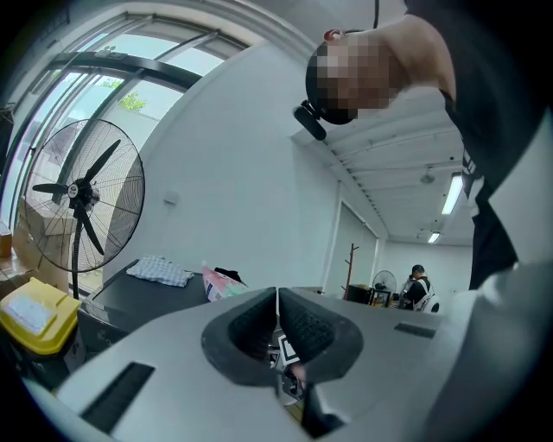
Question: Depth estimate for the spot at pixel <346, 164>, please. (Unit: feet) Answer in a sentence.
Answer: Looking through the camera, the spot at pixel <346, 164> is about 7.5 feet away.

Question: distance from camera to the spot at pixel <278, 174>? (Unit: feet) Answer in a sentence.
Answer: In camera coordinates, the spot at pixel <278, 174> has a depth of 5.2 feet.

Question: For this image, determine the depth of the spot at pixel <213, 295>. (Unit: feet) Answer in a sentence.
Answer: By my estimate, the spot at pixel <213, 295> is 1.5 feet from the camera.

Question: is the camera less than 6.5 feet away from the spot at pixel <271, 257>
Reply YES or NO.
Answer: YES

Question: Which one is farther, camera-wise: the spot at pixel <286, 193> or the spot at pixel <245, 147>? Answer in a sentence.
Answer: When the spot at pixel <286, 193> and the spot at pixel <245, 147> are compared by camera distance, the farther is the spot at pixel <286, 193>.

